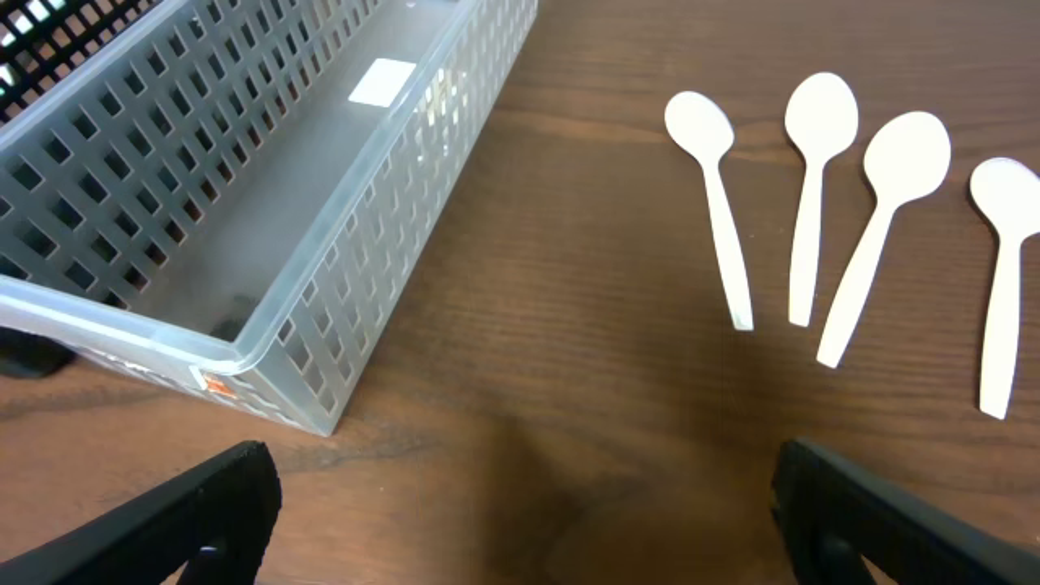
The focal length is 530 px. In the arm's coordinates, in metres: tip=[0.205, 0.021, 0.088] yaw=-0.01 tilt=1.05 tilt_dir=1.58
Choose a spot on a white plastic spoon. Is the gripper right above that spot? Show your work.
White plastic spoon: at (1005, 184)
Spot straight below the gripper: (522, 569)
Offset right in the picture ≈ 0.249 m
Offset up in the picture ≈ 0.180 m
Picture right, in the arm's axes = (cos(yaw), sin(yaw)) = (cos(-0.01), sin(-0.01)) = (1.000, -0.010)
Picture up, in the arm's axes = (-sin(yaw), cos(yaw)) = (0.010, 1.000)
Move = offset right × picture right + offset up × picture up = 0.249 × (1.000, -0.010) + 0.180 × (0.010, 1.000) = (0.251, 0.178) m
Target = tip + move = (0.205, 0.021) + (0.251, 0.178) = (0.456, 0.199) m
Distance to move = √(0.251² + 0.178²) = 0.308 m
Lined up (within 0.02 m)? 0.308 ≥ 0.02, so no
